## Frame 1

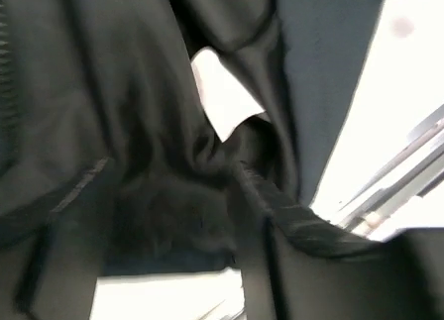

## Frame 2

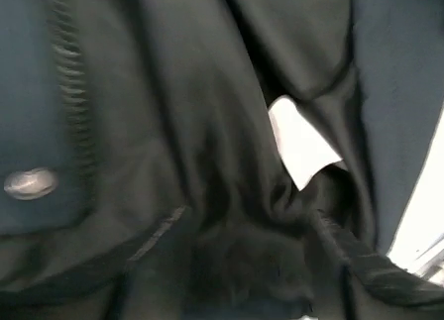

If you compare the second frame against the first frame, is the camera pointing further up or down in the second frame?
up
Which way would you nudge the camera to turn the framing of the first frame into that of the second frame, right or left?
left
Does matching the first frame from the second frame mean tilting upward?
no
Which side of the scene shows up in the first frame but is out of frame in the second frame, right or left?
right
